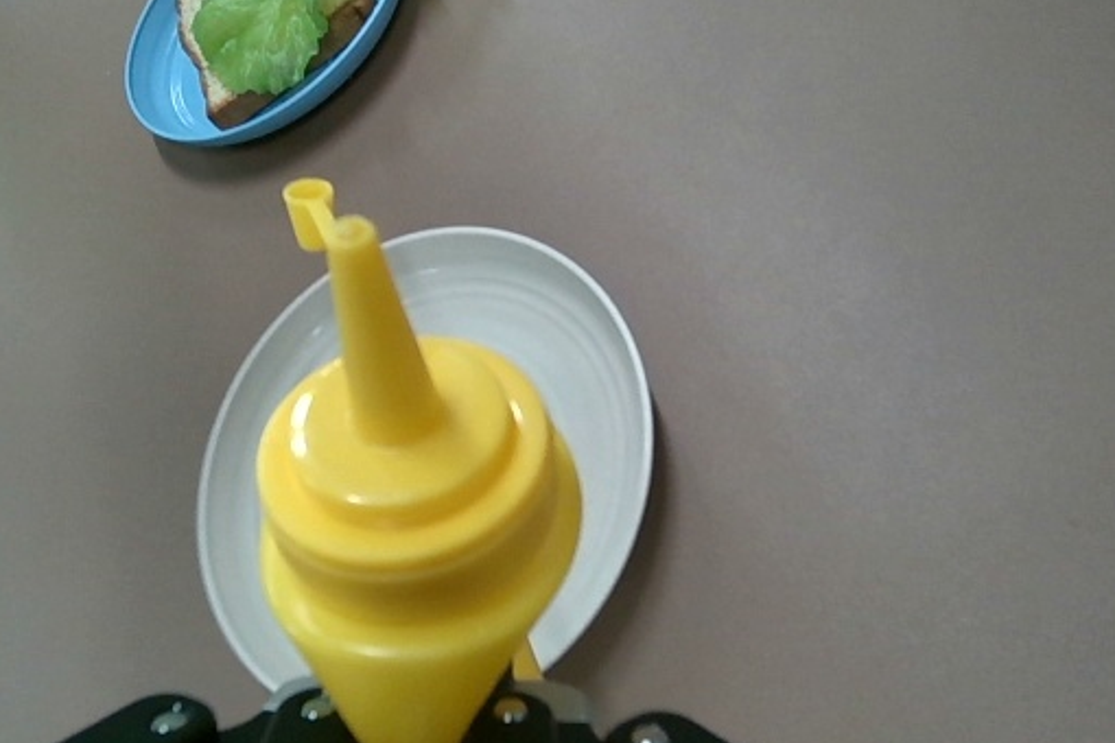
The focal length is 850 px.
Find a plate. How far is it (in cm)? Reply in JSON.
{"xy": [497, 289], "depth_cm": 35.9}
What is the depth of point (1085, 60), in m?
0.309
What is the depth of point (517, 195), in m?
0.392
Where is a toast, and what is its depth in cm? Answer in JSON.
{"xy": [346, 1], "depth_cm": 46.8}
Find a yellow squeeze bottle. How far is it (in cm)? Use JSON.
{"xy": [420, 492], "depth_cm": 10.0}
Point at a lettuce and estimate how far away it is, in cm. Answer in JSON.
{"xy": [259, 31], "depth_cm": 47.1}
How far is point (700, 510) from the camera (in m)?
0.300
